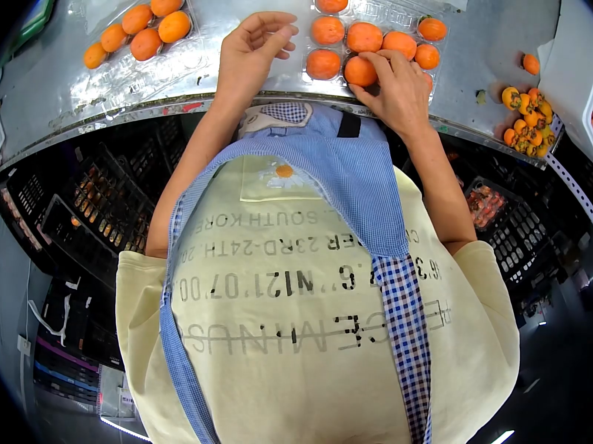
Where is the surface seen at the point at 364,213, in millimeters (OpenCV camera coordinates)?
(46, -6, 149)

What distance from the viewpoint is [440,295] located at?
0.422 ft

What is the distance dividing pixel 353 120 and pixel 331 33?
0.443 feet

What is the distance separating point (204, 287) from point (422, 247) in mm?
150

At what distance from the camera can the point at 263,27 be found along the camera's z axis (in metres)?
0.181

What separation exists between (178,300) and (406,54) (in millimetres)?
387

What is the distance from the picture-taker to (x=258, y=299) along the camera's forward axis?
128 mm

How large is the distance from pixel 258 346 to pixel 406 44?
382 mm

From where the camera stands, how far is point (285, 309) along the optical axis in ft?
0.408

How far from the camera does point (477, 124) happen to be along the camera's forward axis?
0.336 metres

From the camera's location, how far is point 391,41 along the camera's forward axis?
0.227 meters

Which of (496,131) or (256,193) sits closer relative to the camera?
(256,193)

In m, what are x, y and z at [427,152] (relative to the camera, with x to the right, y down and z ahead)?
(0.174, -0.093, 0.258)

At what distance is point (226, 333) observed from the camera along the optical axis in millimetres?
118

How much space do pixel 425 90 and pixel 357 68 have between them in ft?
0.320

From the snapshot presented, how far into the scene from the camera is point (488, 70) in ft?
0.833

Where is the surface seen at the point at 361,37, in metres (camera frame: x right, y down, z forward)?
(0.083, -0.249, 0.222)

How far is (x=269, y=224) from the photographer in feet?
0.502

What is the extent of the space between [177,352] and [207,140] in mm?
196
